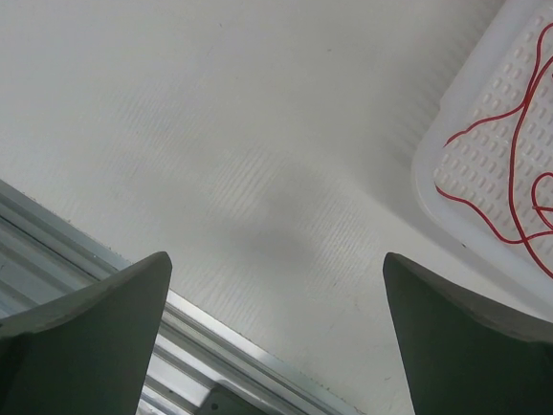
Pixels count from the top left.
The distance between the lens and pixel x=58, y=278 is 0.34 metres.
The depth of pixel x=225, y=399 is 0.34 metres.
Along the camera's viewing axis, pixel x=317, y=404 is 0.34 metres out.
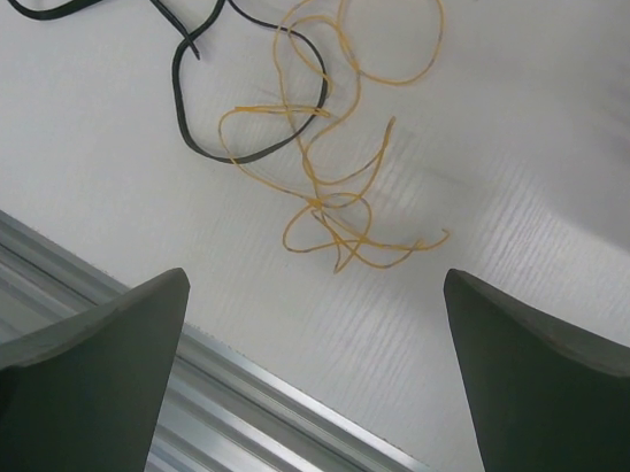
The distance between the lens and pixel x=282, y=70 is 0.27 metres.
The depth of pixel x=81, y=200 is 0.32 metres.
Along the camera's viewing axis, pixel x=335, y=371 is 0.29 metres out.
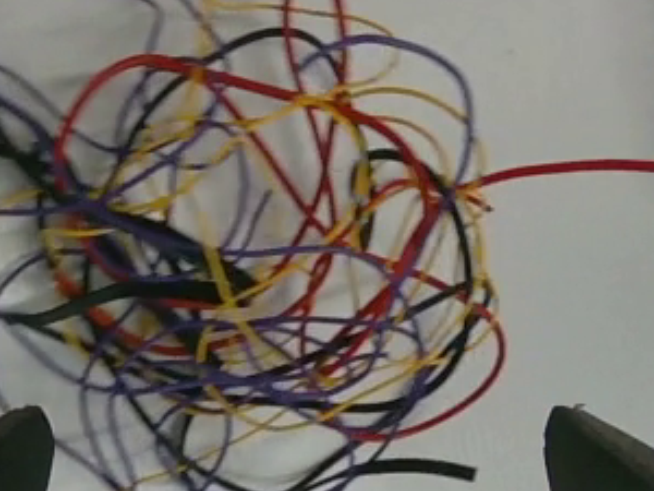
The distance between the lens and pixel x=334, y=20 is 0.33 metres.
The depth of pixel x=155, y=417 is 0.30 metres.
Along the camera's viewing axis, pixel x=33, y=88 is 0.28 metres out.
